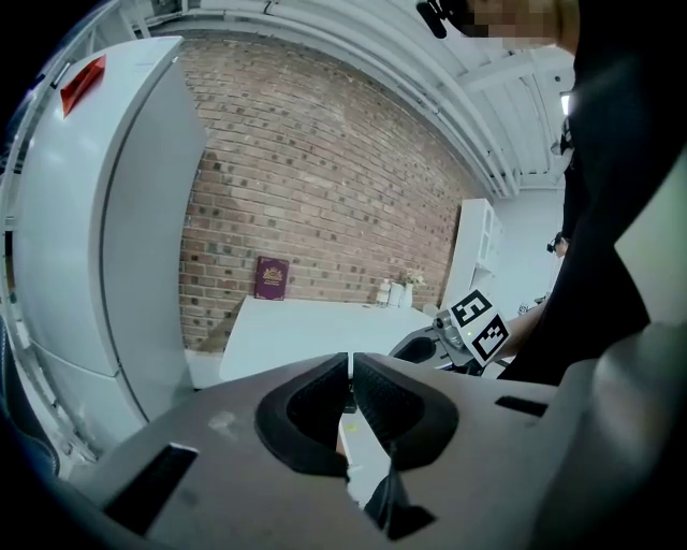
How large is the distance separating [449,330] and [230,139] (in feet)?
3.746

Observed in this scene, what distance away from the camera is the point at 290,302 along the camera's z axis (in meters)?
0.856

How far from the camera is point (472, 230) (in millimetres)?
1324

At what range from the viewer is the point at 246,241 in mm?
744

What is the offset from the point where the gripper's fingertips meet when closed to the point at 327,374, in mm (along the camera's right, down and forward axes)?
(-18, 0, -33)

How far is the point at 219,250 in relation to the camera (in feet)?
2.265

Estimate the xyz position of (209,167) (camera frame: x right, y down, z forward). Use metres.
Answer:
(-0.674, -0.526, 0.576)

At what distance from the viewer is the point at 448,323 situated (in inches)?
8.80

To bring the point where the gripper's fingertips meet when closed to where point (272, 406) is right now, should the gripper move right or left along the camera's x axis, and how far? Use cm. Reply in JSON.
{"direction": "left", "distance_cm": 3.4}

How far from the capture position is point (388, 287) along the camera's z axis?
1114mm

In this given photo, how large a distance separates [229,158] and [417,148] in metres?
1.380

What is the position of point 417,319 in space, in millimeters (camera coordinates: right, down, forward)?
(472, 310, 1011)

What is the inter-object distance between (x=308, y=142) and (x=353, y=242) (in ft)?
2.165

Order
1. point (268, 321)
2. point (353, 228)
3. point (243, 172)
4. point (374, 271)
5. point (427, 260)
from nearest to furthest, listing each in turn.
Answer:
1. point (268, 321)
2. point (243, 172)
3. point (353, 228)
4. point (374, 271)
5. point (427, 260)

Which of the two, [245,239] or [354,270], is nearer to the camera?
[245,239]

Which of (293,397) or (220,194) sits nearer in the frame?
(293,397)

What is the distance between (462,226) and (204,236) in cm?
206.5

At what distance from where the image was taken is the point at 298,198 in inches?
32.29

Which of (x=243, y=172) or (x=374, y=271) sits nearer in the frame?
(x=243, y=172)

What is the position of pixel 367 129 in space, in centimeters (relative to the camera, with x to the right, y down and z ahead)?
(14.8, -99.0, 89.8)

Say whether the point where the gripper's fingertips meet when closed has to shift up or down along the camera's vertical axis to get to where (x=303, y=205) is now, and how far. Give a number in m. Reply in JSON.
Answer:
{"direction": "up", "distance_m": 0.424}

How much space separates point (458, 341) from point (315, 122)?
46.61 inches

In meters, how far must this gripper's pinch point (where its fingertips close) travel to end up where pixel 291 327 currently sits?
0.575

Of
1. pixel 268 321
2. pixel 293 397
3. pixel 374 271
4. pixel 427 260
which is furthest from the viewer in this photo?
pixel 427 260

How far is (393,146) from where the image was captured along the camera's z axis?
1015 millimetres

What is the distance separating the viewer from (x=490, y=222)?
4.389 feet

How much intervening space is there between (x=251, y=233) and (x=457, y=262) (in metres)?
1.744
